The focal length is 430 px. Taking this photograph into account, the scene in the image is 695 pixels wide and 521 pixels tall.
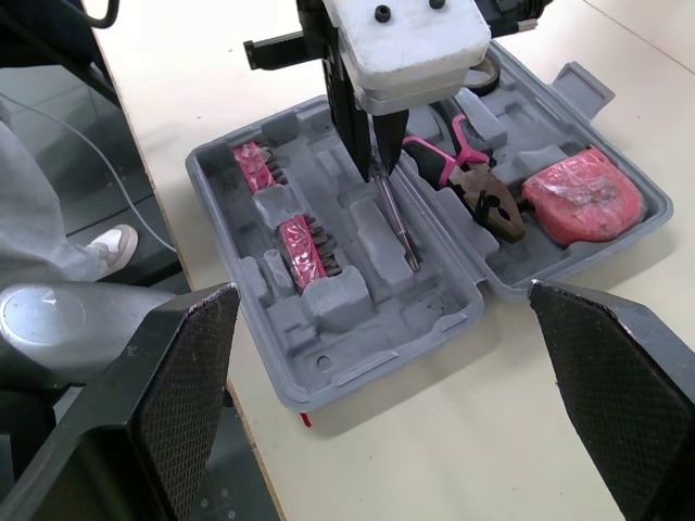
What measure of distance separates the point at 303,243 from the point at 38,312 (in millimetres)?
250

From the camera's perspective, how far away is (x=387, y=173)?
0.839ft

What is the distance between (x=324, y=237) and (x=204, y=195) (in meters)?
0.087

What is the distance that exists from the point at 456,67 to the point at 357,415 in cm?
16.9

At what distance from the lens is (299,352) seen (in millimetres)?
235

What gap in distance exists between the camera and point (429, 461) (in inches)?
8.17

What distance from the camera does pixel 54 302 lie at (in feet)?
1.172

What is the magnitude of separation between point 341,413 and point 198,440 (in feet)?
0.518

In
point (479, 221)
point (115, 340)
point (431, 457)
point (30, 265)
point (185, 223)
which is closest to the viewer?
point (431, 457)

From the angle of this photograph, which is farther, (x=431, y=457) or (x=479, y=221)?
(x=479, y=221)

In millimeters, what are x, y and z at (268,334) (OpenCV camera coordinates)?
(-41, 39, 232)

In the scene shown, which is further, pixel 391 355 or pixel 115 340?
pixel 115 340

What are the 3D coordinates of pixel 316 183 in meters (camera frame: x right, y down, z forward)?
(-0.019, -0.055, 0.291)

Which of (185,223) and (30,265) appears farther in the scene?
(30,265)

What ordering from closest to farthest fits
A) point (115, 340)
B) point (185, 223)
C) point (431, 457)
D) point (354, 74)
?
point (354, 74) < point (431, 457) < point (185, 223) < point (115, 340)

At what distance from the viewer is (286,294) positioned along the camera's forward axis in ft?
0.816

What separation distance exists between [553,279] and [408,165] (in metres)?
0.113

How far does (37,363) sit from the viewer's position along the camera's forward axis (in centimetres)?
33.7

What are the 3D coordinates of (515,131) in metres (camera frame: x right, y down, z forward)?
(0.119, -0.091, 0.290)

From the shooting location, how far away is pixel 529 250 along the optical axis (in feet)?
0.802

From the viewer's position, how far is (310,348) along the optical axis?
235mm

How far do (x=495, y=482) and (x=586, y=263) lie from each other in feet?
0.408

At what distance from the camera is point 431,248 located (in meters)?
0.245
